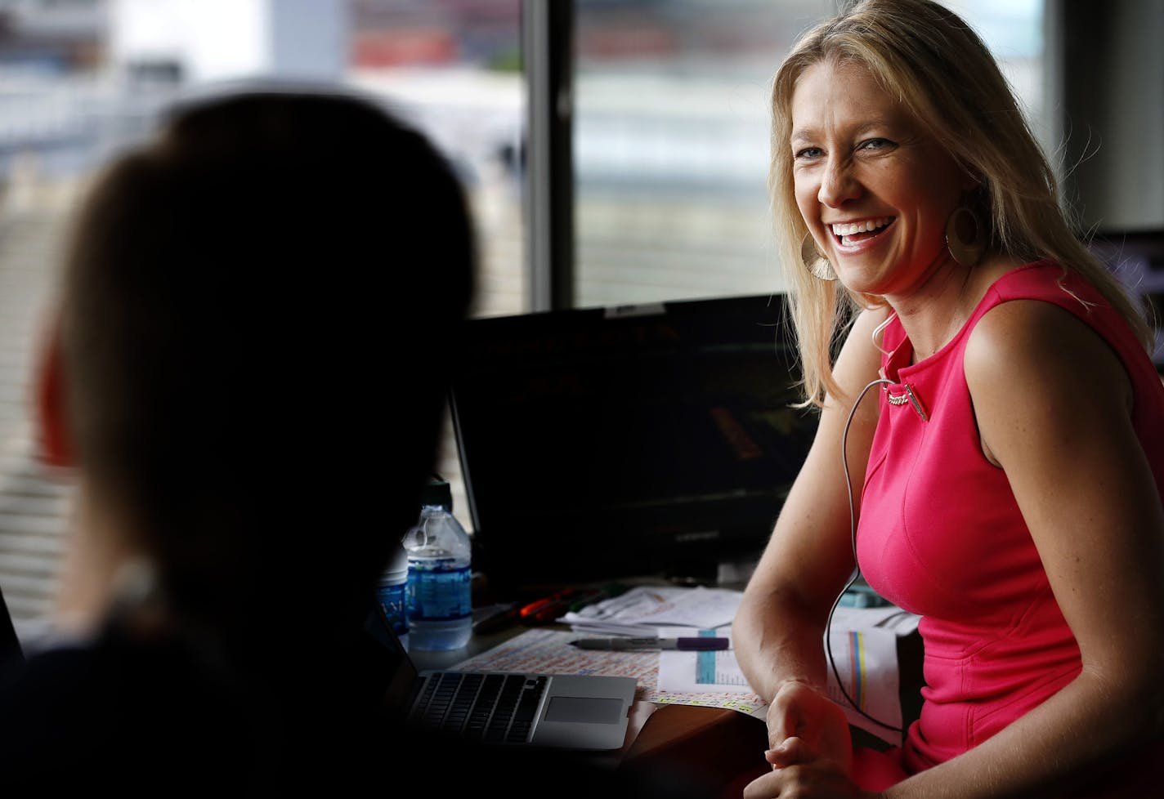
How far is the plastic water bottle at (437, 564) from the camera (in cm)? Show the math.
Opposite edges: (436, 476), (439, 652)
Physical span across the line of sight ~ 17.7 cm
Span in the image = sqrt((439 - 436)**2 + (652 - 476)**2) = 176 px
Focal length ~ 3520 px
Distance from the camera = focal length * physical span / span in the image = 3520 * 17.7 / 176 = 354.0 cm
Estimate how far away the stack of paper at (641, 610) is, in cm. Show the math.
Opposite edges: (564, 616), (735, 615)
Physical span across the line of sight ~ 17.7 cm
Span in the image = sqrt((735 - 564)**2 + (616 - 615)**2) = 171 px
Distance from the camera = focal length * physical span / span in the image = 3520 * 17.7 / 171 = 364.4 cm
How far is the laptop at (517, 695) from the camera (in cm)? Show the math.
Opposite edges: (365, 627), (633, 704)
Physical span across the line of sight ~ 26.7 cm
Span in the image = sqrt((633 - 365)**2 + (704 - 627)**2) = 279 px
Distance from the camera = focal length * physical span / span in the image = 3520 * 26.7 / 279 = 336.9 cm
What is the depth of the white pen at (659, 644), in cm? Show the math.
Opposite edges: (571, 643), (729, 643)
Physical span across the line of sight ~ 15.9 cm
Span in the image = 729 - 571 = 158 px
Distance from the camera = focal length * physical span / span in the image = 3520 * 15.9 / 158 = 354.2 cm
